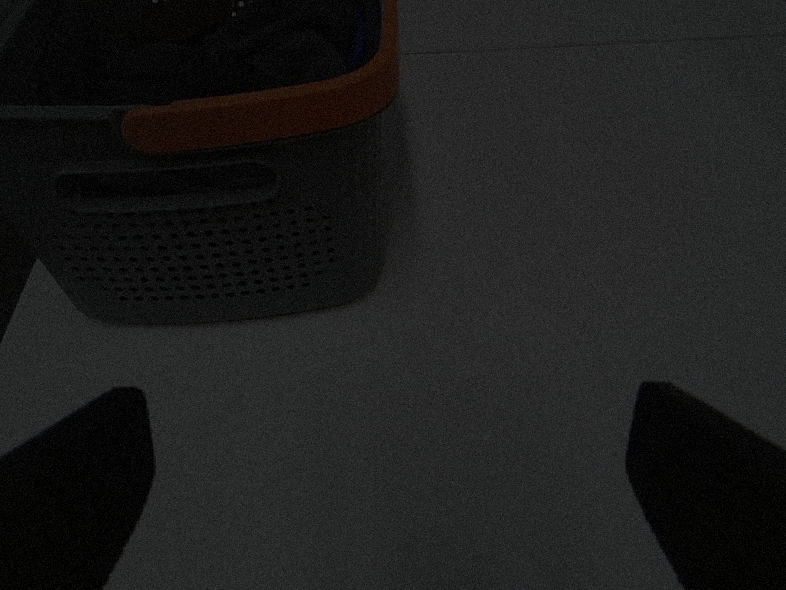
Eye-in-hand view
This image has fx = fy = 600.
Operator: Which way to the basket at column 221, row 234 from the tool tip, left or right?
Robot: Left.
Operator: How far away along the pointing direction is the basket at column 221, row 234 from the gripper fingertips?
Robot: Approximately 252mm.
